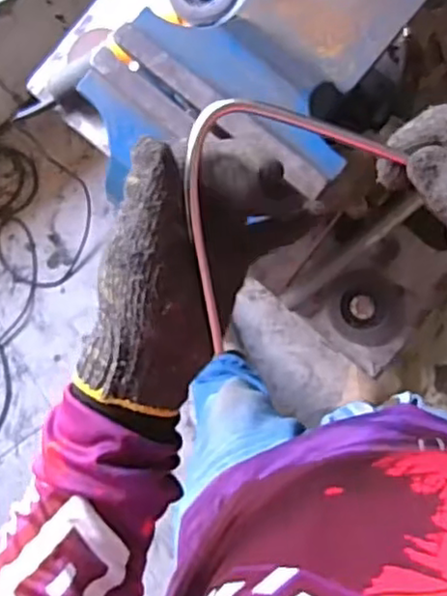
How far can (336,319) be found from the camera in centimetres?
83.3

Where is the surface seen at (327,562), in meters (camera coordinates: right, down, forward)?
(0.045, 0.115, 0.323)

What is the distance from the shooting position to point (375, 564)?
1.042 feet

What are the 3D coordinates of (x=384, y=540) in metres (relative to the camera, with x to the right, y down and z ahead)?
(0.074, 0.109, 0.335)

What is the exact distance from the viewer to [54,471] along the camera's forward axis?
36.3 centimetres

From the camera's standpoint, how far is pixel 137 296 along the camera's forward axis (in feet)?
1.104

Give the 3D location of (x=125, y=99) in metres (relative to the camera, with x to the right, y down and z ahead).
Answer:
(-0.094, -0.190, 0.604)

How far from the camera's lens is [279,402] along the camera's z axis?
55.46 inches

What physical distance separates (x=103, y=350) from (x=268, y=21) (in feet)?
1.486

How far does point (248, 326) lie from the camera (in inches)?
54.87

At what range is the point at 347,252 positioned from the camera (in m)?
0.825

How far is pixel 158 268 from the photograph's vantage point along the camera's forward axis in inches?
13.26

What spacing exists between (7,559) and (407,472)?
22.4 centimetres

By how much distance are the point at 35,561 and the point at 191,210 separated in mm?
199

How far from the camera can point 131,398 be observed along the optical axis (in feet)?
1.197
